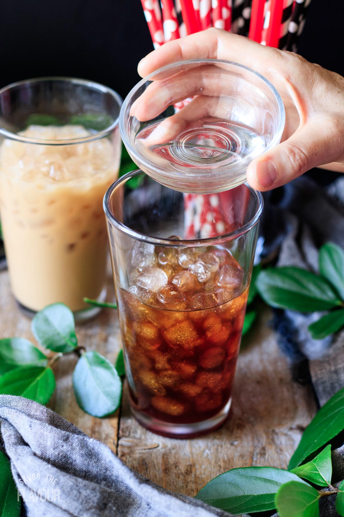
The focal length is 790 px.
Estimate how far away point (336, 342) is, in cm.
51.4
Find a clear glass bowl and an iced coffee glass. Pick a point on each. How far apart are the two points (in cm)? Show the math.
Clear glass bowl: at (201, 123), depth ≈ 44.5 cm
Iced coffee glass: at (180, 297), depth ≈ 41.4 cm
Difference across the image ≈ 9.7 cm
Depth difference = 44.5 - 41.4 = 3.1 cm
Straight-line distance = √(difference across the image² + depth difference²) = √(9.7² + 3.1²) = 10.2 cm
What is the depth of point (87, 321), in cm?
55.4
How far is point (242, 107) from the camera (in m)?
0.434
